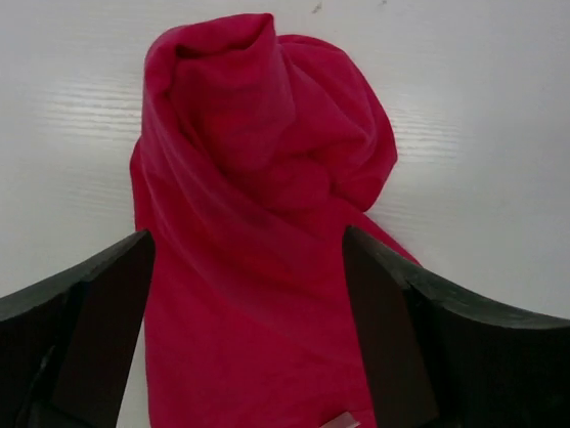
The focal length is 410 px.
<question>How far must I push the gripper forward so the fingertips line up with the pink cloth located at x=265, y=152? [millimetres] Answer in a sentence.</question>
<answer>In the gripper's forward direction, the gap from the tips to the pink cloth located at x=265, y=152 measures 88 mm.</answer>
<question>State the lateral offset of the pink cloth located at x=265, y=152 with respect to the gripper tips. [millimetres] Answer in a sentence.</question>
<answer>The TCP must translate sideways to align with the pink cloth located at x=265, y=152, by 8 mm right.</answer>
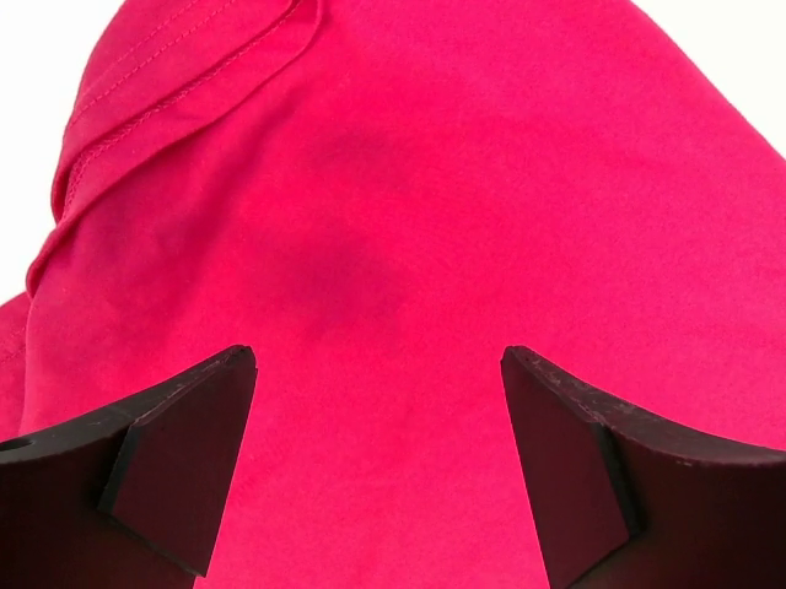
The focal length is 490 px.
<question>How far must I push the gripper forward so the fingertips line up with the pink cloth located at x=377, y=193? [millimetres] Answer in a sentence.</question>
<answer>In the gripper's forward direction, the gap from the tips to the pink cloth located at x=377, y=193 measures 81 mm.</answer>
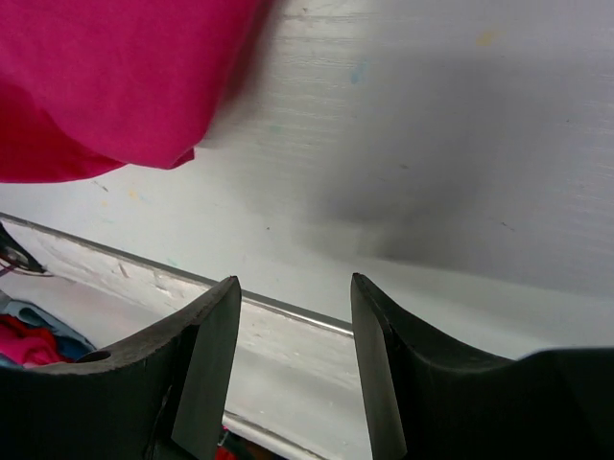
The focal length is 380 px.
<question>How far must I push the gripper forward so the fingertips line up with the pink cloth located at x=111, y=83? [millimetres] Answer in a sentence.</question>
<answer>In the gripper's forward direction, the gap from the tips to the pink cloth located at x=111, y=83 measures 33 mm.</answer>
